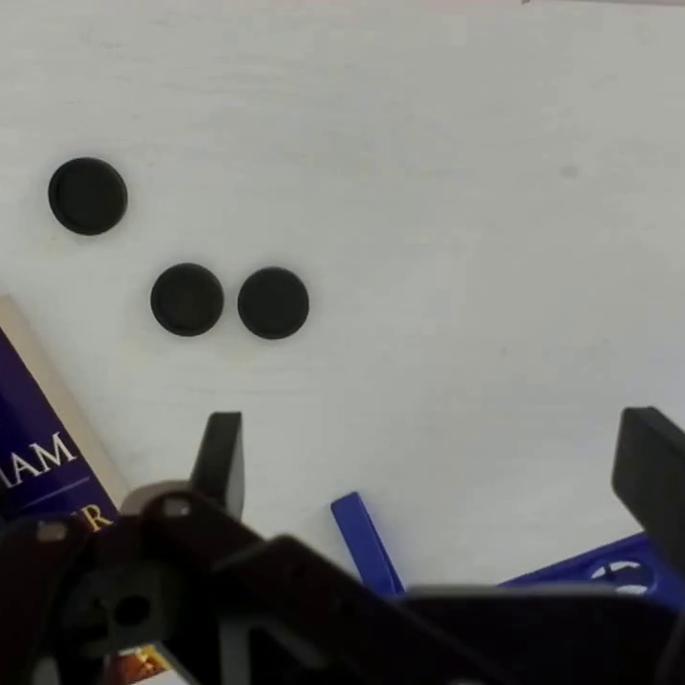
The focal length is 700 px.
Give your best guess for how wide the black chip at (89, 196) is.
3.2cm
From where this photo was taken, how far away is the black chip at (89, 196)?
29.3cm
